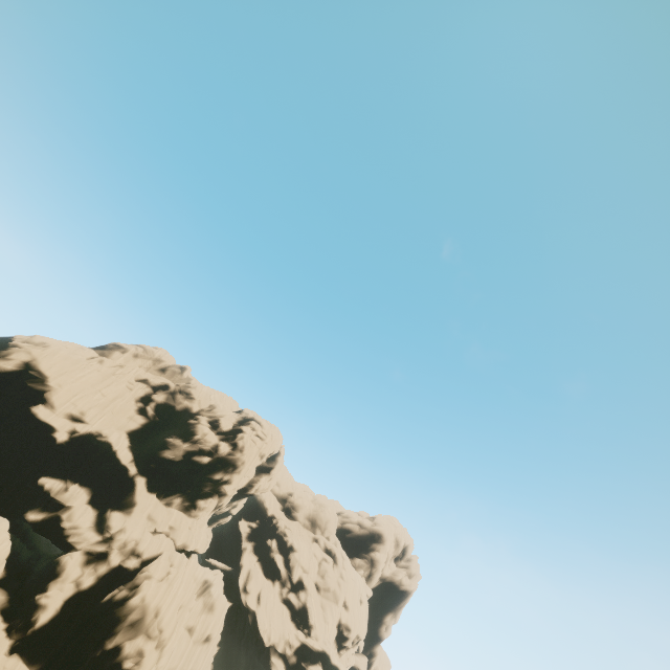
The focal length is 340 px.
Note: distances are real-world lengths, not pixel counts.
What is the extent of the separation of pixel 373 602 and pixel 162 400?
230 feet

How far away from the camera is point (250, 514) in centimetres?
6544

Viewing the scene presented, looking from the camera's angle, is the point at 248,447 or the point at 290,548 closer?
the point at 248,447

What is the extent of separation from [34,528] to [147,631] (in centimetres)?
1518

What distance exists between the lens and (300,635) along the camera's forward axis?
4600 centimetres

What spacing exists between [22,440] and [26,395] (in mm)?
5169

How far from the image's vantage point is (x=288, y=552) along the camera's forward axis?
5750cm

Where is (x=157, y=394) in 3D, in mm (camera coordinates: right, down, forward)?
(-27577, 9192, 52062)

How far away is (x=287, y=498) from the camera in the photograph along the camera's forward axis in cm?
7319

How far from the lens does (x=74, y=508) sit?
115ft

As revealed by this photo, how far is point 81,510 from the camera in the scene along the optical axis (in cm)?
3525

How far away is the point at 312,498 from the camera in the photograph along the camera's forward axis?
7625 centimetres

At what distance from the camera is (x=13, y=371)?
39375 millimetres

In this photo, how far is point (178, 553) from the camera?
37094 millimetres

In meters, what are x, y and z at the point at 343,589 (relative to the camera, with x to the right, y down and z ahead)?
(1.49, 42.64, 56.03)

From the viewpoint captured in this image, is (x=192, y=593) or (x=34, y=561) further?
(x=192, y=593)

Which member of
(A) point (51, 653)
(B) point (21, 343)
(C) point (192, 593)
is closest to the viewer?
(A) point (51, 653)

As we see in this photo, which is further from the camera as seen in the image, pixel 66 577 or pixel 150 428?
pixel 150 428

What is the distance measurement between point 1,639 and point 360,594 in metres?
51.3

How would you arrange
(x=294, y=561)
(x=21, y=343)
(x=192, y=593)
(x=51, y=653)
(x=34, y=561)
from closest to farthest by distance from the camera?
(x=51, y=653)
(x=34, y=561)
(x=192, y=593)
(x=21, y=343)
(x=294, y=561)

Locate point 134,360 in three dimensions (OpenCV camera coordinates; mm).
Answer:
(-33756, 4319, 56406)

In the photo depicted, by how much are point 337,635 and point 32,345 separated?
61773 mm

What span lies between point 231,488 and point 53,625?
20152 mm
